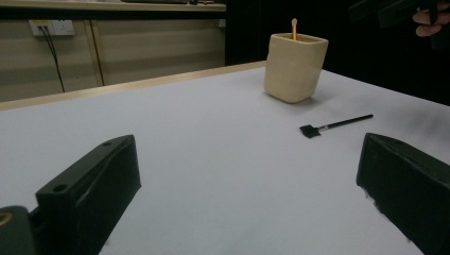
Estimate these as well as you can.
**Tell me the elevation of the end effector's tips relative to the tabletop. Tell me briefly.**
To bring its tips level with the tabletop, the hand must descend 4.3 inches.

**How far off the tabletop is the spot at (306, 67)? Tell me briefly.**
The spot at (306, 67) is 2.8 inches above the tabletop.

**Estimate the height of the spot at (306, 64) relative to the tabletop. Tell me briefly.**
The spot at (306, 64) is 3.0 inches above the tabletop.

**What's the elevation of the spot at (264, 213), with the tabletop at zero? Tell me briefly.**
The spot at (264, 213) is 0.0 inches above the tabletop.

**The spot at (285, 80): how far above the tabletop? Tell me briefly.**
Relative to the tabletop, the height of the spot at (285, 80) is 1.7 inches.

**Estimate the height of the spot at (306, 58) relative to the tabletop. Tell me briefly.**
The spot at (306, 58) is 3.4 inches above the tabletop.

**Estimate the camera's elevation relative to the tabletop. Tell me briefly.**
The lens's height over the tabletop is 6.8 inches.

